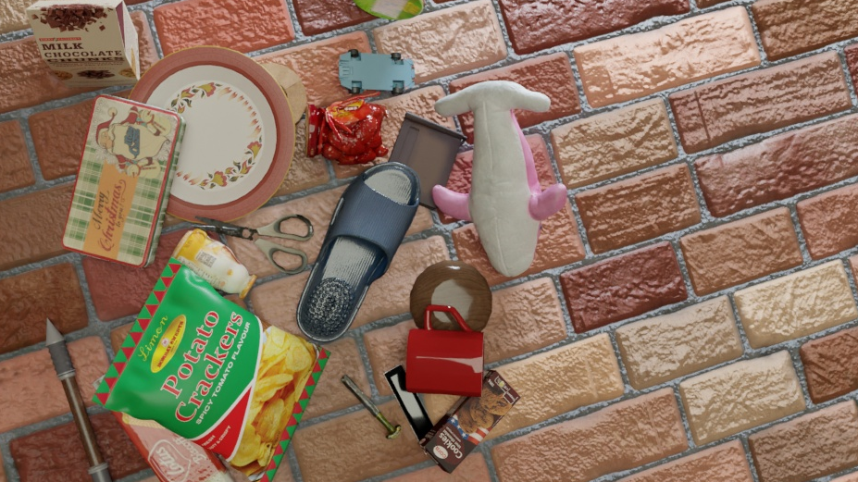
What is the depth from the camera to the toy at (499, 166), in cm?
112.7
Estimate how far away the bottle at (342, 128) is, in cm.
111.3
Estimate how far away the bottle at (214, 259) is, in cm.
110.1
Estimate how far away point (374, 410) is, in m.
1.122
